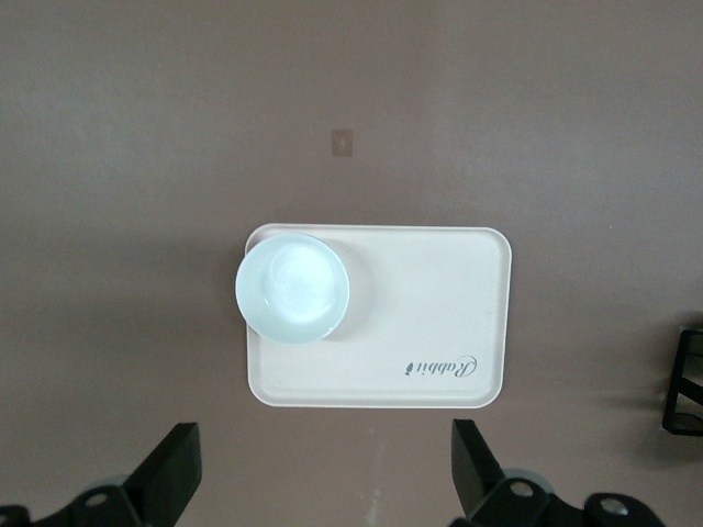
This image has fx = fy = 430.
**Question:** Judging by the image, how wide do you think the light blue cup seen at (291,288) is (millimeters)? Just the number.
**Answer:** 118

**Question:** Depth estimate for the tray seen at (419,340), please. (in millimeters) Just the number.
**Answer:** 510

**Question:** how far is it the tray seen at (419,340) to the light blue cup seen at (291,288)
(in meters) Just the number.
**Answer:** 0.164

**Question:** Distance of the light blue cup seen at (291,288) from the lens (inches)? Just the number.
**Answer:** 19.0

